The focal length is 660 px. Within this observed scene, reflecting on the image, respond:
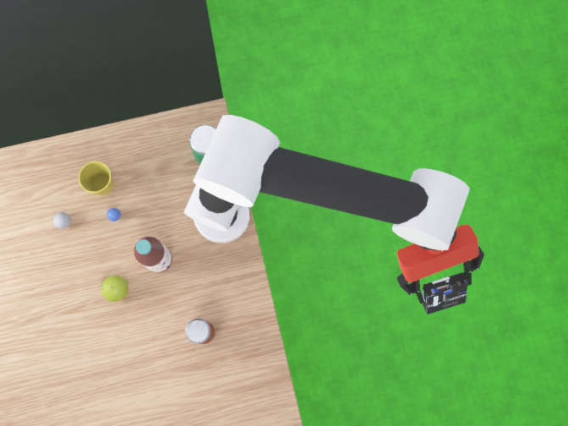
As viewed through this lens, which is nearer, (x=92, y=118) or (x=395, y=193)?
(x=395, y=193)

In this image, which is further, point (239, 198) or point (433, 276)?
point (433, 276)

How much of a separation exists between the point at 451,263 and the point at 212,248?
58.0 cm

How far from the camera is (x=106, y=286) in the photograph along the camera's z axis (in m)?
1.481

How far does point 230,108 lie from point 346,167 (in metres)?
1.515

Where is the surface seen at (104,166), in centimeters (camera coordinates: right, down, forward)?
(-41.9, -11.0, 151.8)

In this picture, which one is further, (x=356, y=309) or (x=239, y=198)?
(x=356, y=309)

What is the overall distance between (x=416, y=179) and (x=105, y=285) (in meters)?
0.759

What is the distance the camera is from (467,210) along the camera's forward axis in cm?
244.8

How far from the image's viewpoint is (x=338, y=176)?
104.2cm

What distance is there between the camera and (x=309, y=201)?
1.051m

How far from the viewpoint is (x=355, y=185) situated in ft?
3.448

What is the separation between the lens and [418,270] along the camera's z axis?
1230 mm

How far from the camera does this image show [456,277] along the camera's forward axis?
133.9 cm

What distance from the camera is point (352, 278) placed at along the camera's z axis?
238.7 cm

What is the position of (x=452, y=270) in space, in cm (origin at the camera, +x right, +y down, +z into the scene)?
(61.3, 21.0, 240.1)

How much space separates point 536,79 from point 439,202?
1.703 metres
